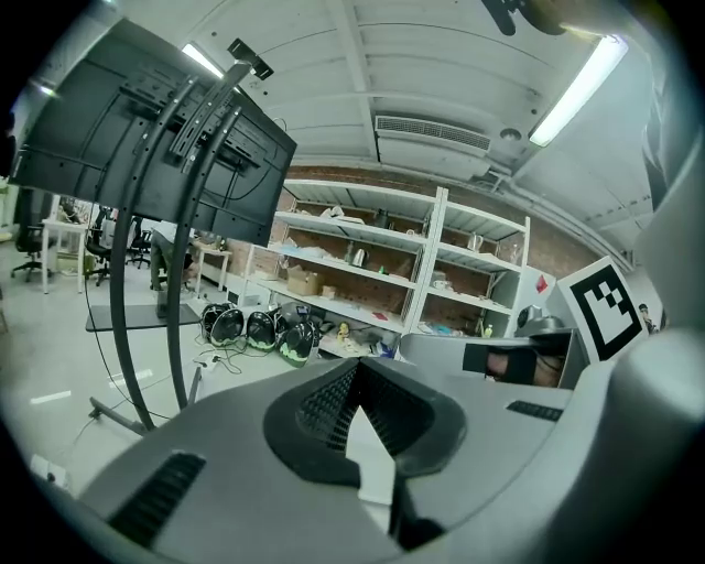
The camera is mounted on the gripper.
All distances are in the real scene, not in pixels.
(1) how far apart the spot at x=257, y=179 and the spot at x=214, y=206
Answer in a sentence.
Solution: A string stretched from the spot at x=257, y=179 to the spot at x=214, y=206 would measure 27.0 cm.
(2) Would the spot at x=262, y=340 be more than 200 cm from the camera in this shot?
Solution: No
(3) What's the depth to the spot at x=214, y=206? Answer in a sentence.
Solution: The z-distance from the camera to the spot at x=214, y=206 is 54.9 cm.
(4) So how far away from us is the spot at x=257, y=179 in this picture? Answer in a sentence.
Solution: Measured from the camera, the spot at x=257, y=179 is 70.1 cm away.
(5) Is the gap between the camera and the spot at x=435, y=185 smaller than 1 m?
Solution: No
